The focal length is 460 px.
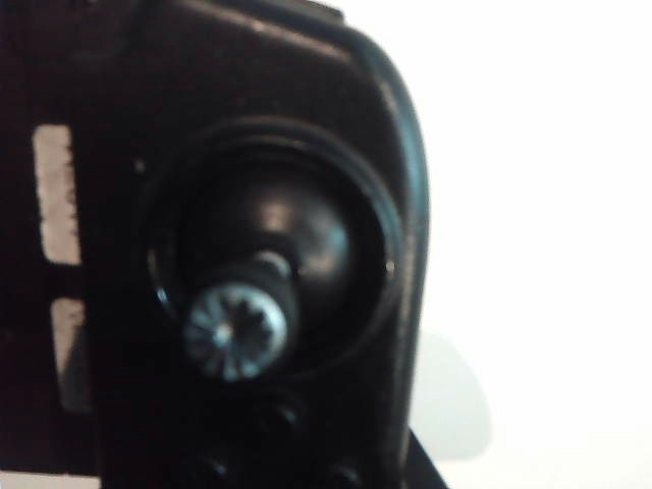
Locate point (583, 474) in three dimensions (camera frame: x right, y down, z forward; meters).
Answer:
(0.067, 0.061, 0.123)

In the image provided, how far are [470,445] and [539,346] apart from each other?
0.106 feet

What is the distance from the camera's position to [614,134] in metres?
0.095

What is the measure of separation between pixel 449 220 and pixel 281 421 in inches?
2.28

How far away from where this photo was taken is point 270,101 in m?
0.054

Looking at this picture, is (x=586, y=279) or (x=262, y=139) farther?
(x=586, y=279)

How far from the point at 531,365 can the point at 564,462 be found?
3.2 centimetres

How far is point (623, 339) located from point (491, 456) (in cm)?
4.4

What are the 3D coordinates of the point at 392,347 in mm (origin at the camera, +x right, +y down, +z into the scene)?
(8, 14, 61)

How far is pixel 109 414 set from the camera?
66 millimetres

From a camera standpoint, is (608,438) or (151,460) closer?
(151,460)

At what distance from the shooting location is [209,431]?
0.065 meters

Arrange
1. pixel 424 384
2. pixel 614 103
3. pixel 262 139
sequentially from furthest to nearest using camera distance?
pixel 424 384 → pixel 614 103 → pixel 262 139

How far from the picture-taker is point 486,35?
0.088 meters

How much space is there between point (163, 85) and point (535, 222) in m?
0.080

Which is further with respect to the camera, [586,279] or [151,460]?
[586,279]

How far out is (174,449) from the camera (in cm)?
6.6

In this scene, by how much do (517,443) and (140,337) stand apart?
0.101 meters

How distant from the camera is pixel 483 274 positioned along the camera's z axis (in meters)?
0.105

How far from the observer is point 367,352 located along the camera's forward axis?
6.1 cm

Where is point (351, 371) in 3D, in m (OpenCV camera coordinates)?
(0.003, 0.017, 0.061)

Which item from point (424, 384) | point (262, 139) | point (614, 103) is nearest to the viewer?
point (262, 139)

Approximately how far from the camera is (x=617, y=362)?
0.112 meters
